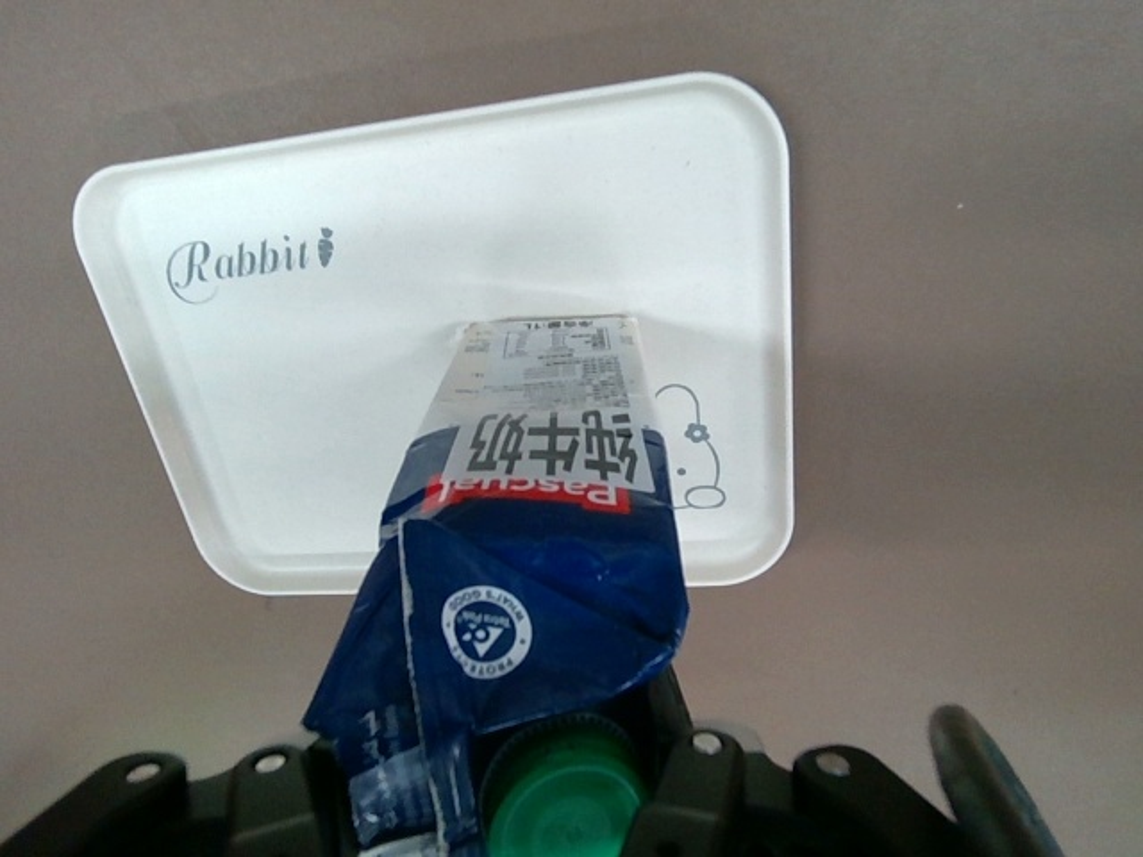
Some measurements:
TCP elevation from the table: 166 mm
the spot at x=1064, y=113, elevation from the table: 0 mm
